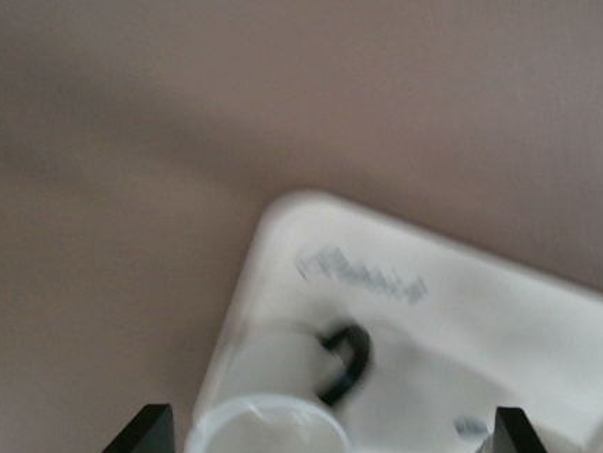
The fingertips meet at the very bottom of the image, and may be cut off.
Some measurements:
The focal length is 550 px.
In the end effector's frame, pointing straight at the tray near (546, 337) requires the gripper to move down.
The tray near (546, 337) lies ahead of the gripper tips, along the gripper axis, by 22.6 cm.
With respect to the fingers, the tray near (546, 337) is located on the right.
